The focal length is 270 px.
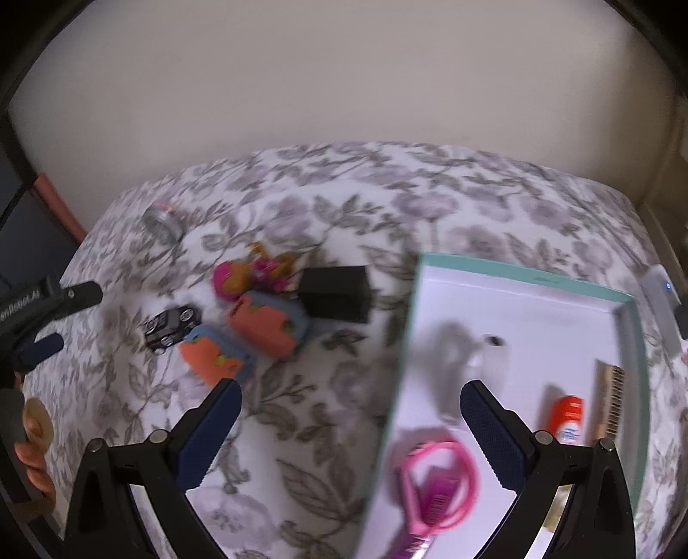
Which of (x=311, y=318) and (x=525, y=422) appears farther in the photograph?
(x=311, y=318)

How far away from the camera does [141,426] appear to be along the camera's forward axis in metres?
0.184

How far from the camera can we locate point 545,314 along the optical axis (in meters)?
0.182

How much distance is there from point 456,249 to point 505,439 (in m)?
0.197

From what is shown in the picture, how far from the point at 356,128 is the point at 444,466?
439mm

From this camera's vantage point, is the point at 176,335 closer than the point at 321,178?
Yes

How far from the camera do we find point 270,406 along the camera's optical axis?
0.609ft

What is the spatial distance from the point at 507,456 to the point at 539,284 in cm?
17.6

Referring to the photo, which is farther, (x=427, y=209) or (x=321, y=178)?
(x=321, y=178)

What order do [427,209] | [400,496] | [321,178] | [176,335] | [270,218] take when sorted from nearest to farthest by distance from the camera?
[400,496]
[176,335]
[427,209]
[270,218]
[321,178]

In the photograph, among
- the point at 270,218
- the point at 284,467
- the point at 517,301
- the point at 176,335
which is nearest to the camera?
the point at 284,467

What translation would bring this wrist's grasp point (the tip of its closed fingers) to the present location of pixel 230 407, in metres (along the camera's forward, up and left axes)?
(-0.038, -0.005, 0.048)

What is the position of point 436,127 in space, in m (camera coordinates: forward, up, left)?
(0.319, 0.266, -0.132)

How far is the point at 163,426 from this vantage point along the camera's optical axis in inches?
7.22

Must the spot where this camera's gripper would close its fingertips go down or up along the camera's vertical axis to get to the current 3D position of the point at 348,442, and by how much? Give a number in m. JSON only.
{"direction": "down", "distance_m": 0.059}

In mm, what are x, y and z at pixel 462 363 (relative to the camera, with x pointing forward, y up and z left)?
(178, -44, -83)

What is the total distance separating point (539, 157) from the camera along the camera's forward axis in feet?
0.969

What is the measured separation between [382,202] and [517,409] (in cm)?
23.9

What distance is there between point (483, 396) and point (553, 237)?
246 millimetres

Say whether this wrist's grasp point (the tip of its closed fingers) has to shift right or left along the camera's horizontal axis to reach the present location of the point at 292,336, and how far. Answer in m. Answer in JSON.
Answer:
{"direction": "left", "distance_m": 0.043}

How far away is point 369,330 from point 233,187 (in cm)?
31.7

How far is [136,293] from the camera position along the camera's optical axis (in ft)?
0.888

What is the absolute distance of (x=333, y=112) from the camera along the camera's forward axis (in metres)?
0.335

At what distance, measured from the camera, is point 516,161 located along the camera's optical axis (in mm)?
295

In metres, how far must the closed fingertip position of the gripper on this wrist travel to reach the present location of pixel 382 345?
0.073

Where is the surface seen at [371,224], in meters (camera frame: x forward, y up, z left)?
(0.260, 0.080, -0.023)

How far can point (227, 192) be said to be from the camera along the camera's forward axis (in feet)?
1.143
